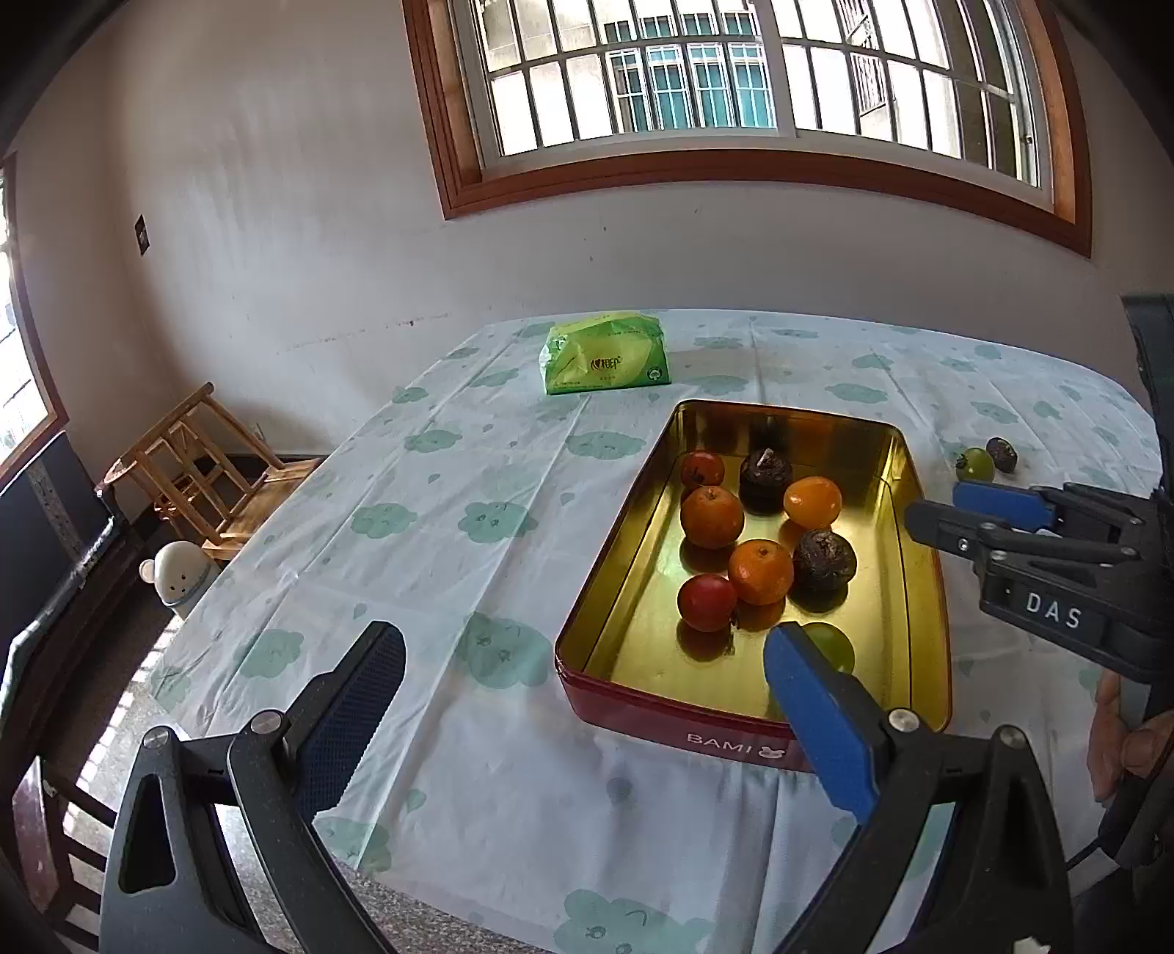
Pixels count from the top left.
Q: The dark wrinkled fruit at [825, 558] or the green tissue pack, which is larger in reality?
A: the green tissue pack
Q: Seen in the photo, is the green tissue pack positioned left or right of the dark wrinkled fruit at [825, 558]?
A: left
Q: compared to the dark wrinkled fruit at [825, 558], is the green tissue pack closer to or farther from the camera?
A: farther
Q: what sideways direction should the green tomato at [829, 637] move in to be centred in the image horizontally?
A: left
